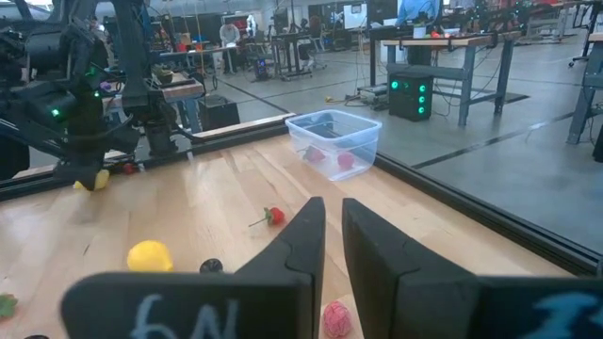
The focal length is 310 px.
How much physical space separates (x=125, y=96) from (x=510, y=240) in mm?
691

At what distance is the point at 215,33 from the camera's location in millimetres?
4084

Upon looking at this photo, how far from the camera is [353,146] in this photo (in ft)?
1.74

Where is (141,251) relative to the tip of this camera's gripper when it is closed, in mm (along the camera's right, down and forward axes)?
(-198, 78, 242)

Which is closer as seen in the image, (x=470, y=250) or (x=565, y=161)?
(x=470, y=250)

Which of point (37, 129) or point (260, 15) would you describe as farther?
point (260, 15)

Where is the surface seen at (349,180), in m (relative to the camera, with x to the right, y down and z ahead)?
(0.082, 0.021, 0.555)

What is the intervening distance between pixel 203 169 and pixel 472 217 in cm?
52.1

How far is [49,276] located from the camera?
389 millimetres

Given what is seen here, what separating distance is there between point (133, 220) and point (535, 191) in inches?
86.48

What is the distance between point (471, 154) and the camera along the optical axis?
7.985 feet

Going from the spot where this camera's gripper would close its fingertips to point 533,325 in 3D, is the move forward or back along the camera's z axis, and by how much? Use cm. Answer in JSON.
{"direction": "back", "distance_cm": 7.3}

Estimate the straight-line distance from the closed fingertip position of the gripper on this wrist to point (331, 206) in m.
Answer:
0.38

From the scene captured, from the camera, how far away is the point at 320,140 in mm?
526

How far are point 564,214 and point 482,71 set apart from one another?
2.61 metres

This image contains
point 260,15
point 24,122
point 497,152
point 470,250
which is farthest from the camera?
point 260,15

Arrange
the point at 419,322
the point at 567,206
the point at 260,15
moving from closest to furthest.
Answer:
the point at 419,322 → the point at 567,206 → the point at 260,15

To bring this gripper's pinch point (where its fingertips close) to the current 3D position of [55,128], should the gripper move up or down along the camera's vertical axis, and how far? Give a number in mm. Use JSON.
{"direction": "up", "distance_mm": 82}

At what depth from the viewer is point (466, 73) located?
2.90 metres

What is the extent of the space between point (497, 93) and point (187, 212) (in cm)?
371.3

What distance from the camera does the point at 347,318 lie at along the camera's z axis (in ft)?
0.95

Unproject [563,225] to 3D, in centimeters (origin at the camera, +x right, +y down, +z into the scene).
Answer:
(135.5, 29.6, 157.4)

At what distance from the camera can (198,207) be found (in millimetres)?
518

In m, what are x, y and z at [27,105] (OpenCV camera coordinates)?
(-0.416, -0.095, 0.455)

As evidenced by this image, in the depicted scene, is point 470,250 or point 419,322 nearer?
point 419,322

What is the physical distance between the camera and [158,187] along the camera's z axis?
0.61 metres

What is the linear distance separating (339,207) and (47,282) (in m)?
0.40
